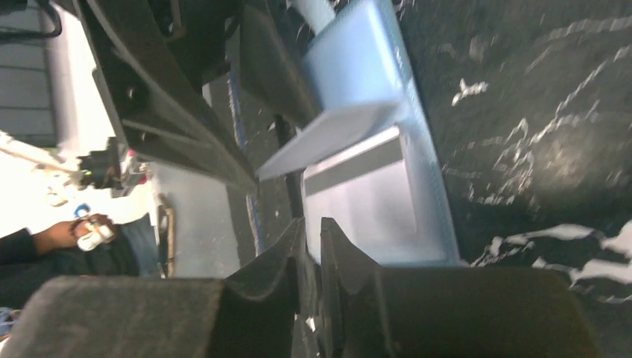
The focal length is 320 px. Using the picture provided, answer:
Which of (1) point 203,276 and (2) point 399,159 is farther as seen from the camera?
(1) point 203,276

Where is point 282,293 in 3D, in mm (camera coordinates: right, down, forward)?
(-7, 23, 67)

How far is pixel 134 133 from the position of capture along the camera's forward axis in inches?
6.93

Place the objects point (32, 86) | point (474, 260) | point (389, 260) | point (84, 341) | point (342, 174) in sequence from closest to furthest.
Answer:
point (84, 341), point (474, 260), point (389, 260), point (342, 174), point (32, 86)

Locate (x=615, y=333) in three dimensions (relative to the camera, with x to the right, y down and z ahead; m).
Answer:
(0.104, 0.052, 0.111)

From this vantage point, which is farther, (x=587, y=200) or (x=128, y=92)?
(x=128, y=92)

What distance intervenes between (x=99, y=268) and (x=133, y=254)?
94mm

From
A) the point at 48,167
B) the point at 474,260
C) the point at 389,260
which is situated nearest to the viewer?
the point at 474,260

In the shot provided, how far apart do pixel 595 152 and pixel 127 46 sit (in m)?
0.179

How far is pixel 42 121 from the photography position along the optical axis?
177.7 cm

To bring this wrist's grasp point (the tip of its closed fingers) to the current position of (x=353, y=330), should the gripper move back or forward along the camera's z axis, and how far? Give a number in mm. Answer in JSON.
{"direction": "back", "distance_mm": 96}

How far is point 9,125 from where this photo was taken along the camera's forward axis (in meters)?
1.692

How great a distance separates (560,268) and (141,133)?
20.9 centimetres

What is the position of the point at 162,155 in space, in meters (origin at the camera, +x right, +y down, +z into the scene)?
(-0.087, -0.015, 0.182)

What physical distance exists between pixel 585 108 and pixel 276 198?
0.743 ft

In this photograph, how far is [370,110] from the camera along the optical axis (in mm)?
155

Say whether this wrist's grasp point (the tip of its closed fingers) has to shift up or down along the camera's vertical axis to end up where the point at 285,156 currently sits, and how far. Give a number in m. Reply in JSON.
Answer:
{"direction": "up", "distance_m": 0.031}

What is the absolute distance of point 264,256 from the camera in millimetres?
95

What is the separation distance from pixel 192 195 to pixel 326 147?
1.171 ft

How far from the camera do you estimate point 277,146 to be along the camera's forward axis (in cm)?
28.2

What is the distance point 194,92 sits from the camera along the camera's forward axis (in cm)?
15.1

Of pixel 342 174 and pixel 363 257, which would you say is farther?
pixel 342 174

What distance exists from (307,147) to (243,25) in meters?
0.094

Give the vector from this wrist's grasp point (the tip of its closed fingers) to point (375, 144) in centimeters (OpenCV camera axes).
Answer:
(3.9, -3.8, 2.5)

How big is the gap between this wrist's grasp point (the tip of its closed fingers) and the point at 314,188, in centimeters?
7.3

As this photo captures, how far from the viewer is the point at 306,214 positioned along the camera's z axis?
0.233 m

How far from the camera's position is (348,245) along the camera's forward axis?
104 millimetres
